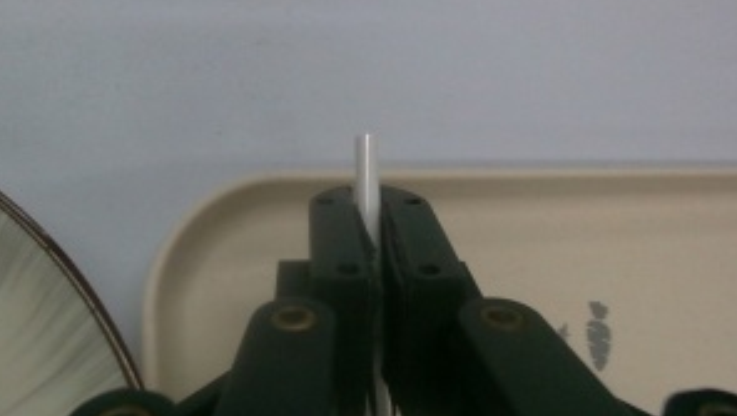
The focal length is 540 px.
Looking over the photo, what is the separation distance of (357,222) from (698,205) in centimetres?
16.2

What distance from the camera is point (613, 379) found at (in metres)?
0.16

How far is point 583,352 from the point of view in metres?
0.16

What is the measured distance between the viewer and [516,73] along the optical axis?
7.99 inches

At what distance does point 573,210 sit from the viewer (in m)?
0.18

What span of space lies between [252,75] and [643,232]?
0.452 ft

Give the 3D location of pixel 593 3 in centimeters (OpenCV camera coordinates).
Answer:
(9.5, -8.7, 23.8)

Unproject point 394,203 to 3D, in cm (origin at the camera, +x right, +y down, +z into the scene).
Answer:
(0.4, -0.1, 9.9)

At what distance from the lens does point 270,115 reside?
0.516 feet

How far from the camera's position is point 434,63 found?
0.622 ft

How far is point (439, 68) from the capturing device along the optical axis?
190mm

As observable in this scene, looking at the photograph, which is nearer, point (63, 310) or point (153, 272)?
point (63, 310)

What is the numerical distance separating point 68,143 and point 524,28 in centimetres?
16.8

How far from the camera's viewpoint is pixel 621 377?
0.16 metres

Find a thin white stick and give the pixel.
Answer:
(362, 165)

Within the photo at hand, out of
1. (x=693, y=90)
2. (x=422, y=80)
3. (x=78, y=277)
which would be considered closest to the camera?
(x=78, y=277)

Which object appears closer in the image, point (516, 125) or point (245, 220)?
point (245, 220)

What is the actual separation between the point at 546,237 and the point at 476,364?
115 mm
